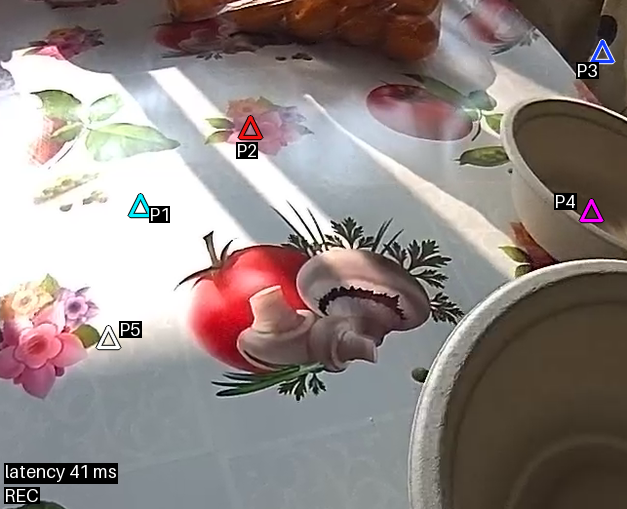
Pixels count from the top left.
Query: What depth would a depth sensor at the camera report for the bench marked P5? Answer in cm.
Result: 22.6 centimeters
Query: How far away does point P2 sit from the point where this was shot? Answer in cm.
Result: 33.4 centimeters
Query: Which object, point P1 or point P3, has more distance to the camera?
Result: point P3
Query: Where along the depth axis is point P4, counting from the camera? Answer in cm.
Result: 32.1 centimeters
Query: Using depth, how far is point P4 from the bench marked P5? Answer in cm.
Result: 26.4 centimeters
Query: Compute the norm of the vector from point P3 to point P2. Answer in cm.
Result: 36.8 centimeters
